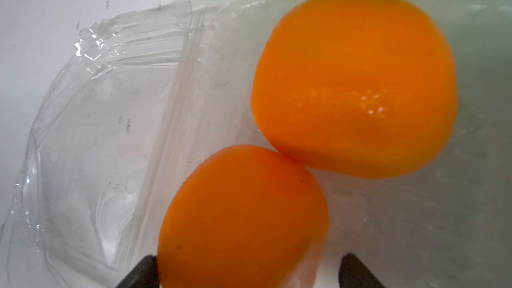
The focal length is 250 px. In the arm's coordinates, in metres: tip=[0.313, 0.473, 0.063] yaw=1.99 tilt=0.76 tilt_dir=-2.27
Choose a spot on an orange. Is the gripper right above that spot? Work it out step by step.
Orange: at (245, 250)
Spot straight below the gripper: (251, 266)
Gap right in the image ≈ 0.005 m (measured in the arm's xy plane; from this camera angle, the point appears left of the landing spot)
Gap up in the image ≈ 0.010 m
Image right, in the arm's axes = (cos(yaw), sin(yaw)) = (cos(1.99), sin(1.99)) = (-0.407, 0.913)
Image up, in the arm's axes = (-sin(yaw), cos(yaw)) = (-0.913, -0.407)
Move = gap right × image right + gap up × image up = 0.005 × (-0.407, 0.913) + 0.010 × (-0.913, -0.407) = (-0.011, 0.000) m
Target = tip + move = (0.313, 0.473) + (-0.011, 0.000) = (0.302, 0.473) m
Distance to move = √((-0.011)² + 0.000²) = 0.011 m
Lined up (within 0.02 m)? 0.011 < 0.02, so yes
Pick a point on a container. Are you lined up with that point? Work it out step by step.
Container: at (477, 235)
Spot straight below the gripper: (251, 266)
Gap right in the image ≈ 0.089 m
Gap up in the image ≈ 0.008 m
Image right, in the arm's axes = (cos(yaw), sin(yaw)) = (cos(1.99), sin(1.99)) = (-0.407, 0.913)
Image up, in the arm's axes = (-sin(yaw), cos(yaw)) = (-0.913, -0.407)
Move = gap right × image right + gap up × image up = 0.089 × (-0.407, 0.913) + 0.008 × (-0.913, -0.407) = (-0.044, 0.078) m
Target = tip + move = (0.313, 0.473) + (-0.044, 0.078) = (0.269, 0.551) m
Distance to move = √((-0.044)² + 0.078²) = 0.090 m
Lined up (within 0.02 m)? 0.090 ≥ 0.02, so no
